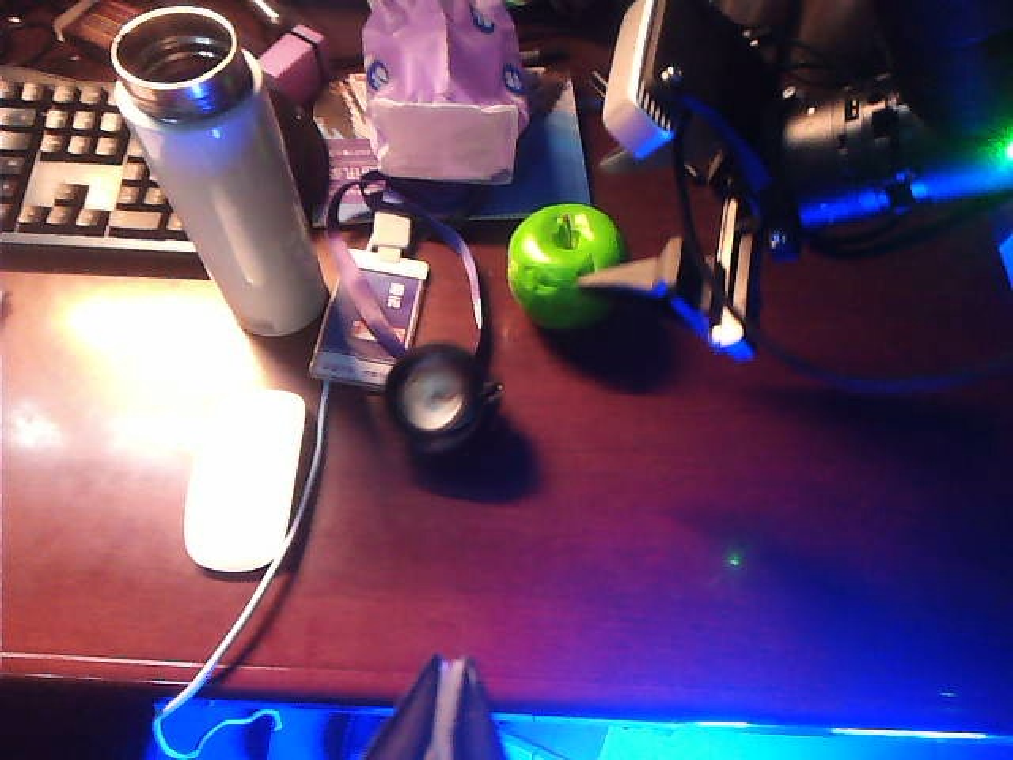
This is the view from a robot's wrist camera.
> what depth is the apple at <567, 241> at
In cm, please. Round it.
approximately 45 cm
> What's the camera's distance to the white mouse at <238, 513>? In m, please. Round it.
approximately 0.41 m
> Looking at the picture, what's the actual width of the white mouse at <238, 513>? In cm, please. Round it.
approximately 6 cm
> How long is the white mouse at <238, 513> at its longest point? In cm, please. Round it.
approximately 11 cm
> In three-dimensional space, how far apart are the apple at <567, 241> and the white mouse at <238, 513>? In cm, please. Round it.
approximately 26 cm
